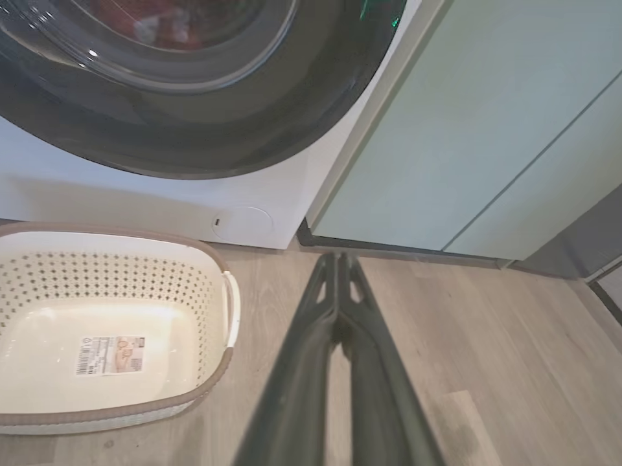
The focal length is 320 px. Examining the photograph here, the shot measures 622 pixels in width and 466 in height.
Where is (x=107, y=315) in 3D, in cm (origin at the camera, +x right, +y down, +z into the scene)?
(-31.1, 12.6, 52.2)

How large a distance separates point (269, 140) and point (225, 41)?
0.414 feet

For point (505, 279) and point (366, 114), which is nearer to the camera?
point (366, 114)

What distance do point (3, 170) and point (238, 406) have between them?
477 mm

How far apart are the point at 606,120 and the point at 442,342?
61.4 centimetres

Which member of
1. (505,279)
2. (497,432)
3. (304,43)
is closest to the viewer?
(304,43)

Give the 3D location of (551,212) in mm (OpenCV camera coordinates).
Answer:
(685, -57, 832)

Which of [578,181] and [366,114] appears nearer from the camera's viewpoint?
[366,114]

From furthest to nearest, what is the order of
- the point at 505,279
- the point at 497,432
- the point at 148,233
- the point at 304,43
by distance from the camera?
the point at 505,279
the point at 497,432
the point at 148,233
the point at 304,43

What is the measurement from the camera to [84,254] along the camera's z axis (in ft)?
1.540

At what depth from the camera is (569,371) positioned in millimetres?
871

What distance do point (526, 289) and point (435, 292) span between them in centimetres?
47.7

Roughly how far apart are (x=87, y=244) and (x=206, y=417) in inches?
11.63

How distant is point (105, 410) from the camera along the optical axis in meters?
0.329

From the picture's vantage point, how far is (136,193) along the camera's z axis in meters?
0.536

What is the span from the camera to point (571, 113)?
552 mm

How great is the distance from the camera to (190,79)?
0.403 meters

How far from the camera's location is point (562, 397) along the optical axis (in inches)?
31.36

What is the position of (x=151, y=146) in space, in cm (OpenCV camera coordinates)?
(-20.5, -11.2, 43.0)

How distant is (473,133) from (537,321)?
0.787 m

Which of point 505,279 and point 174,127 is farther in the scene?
point 505,279

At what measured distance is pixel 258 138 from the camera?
44.0cm

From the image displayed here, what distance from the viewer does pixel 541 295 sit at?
1099mm
